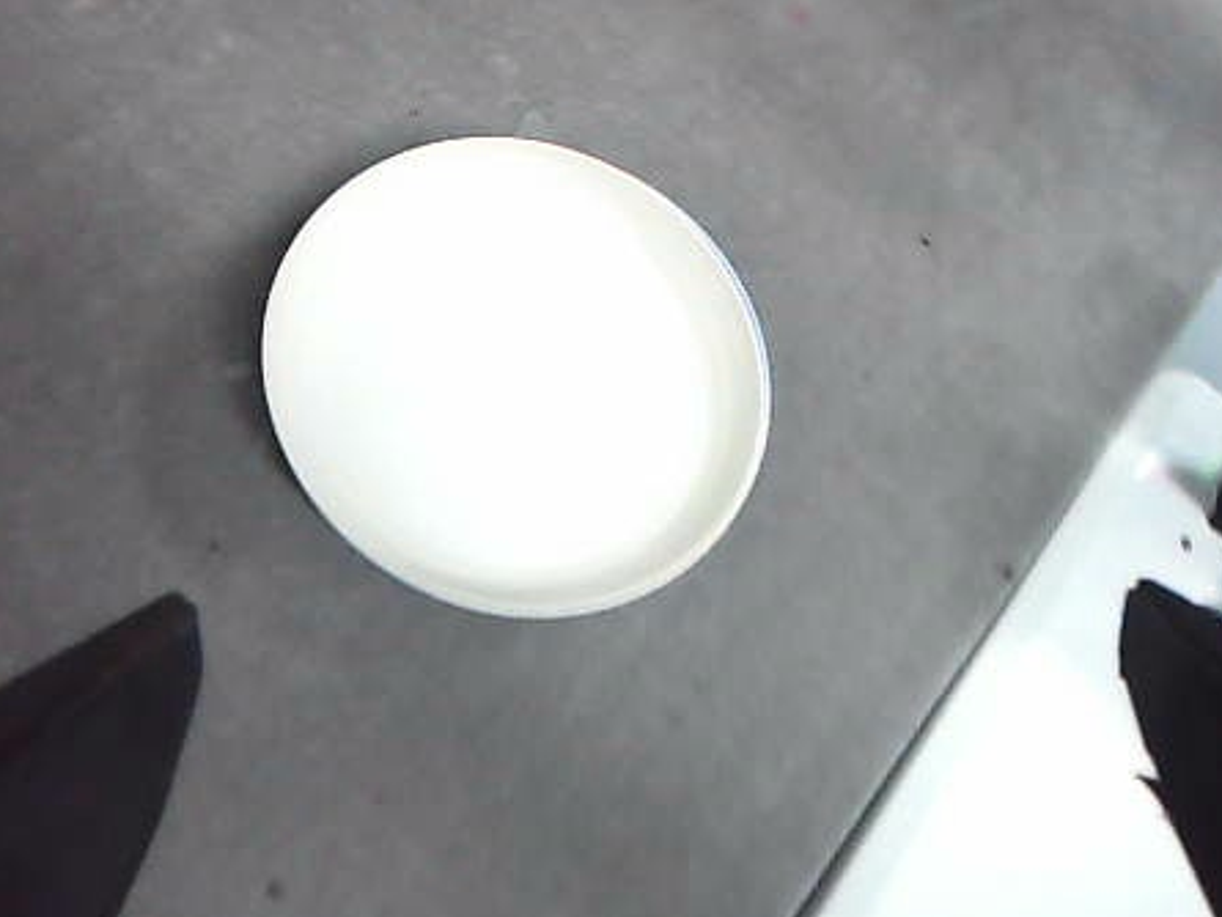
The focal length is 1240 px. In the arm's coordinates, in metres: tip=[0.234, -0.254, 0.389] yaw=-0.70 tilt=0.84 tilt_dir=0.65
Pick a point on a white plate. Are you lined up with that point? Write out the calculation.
White plate: at (514, 374)
Going straight down, the gripper lands at: (431, 852)
Gap right in the picture ~ 0.018 m
Gap up in the picture ~ 0.179 m
Picture right, in the arm's axes = (cos(yaw), sin(yaw)) = (cos(-0.70), sin(-0.70)) = (0.765, -0.644)
Picture up, in the arm's axes = (-sin(yaw), cos(yaw)) = (0.644, 0.765)
Move = gap right * picture right + gap up * picture up = 0.018 * (0.765, -0.644) + 0.179 * (0.644, 0.765) = (0.129, 0.125) m
New position = tip + move = (0.234, -0.254) + (0.129, 0.125) = (0.363, -0.129) m
Length of the move = sqrt(0.129**2 + 0.125**2) = 0.180 m
Lined up (within 0.02 m)? 0.180 >= 0.02, so no
